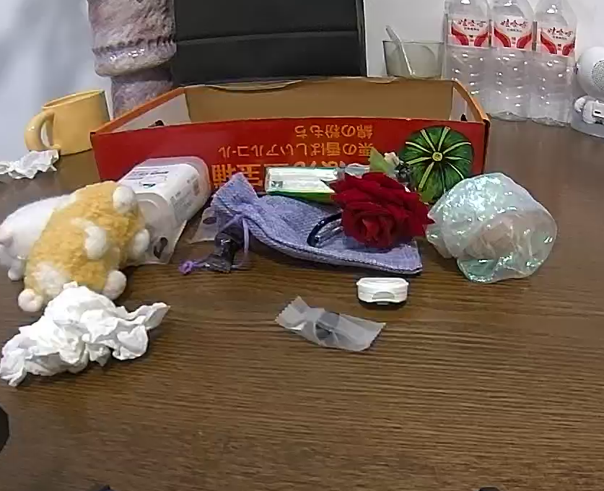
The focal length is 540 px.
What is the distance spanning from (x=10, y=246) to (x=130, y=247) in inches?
3.64

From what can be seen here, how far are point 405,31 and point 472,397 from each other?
2.199ft

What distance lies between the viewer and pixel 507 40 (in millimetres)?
678

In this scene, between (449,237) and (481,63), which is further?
(481,63)

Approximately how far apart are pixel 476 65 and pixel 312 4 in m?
0.241

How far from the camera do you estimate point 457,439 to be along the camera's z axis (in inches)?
7.94

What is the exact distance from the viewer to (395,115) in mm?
616

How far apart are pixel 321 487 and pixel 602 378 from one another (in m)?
0.151

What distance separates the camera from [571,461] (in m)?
0.185

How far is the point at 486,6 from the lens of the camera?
68.2cm

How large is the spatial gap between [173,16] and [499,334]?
70.6 cm

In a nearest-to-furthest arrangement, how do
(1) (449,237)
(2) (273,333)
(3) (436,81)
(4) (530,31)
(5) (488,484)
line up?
(5) (488,484), (2) (273,333), (1) (449,237), (3) (436,81), (4) (530,31)

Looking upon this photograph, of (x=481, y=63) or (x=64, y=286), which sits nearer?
(x=64, y=286)

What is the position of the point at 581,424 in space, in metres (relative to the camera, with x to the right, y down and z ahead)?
(0.124, 0.072, 0.203)

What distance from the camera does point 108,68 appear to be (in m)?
0.739

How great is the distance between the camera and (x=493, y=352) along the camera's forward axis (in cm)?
25.2

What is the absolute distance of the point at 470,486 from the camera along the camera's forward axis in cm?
17.9

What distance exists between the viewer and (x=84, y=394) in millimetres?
241

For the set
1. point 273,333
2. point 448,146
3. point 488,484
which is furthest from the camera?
point 448,146

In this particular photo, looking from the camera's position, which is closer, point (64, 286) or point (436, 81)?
point (64, 286)

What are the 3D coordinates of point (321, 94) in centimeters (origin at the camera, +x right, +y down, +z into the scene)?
(2.3, -18.0, 61.9)

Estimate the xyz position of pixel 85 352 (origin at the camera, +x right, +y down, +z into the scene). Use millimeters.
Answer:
(-109, 50, 250)

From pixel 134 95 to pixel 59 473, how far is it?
2.220 feet
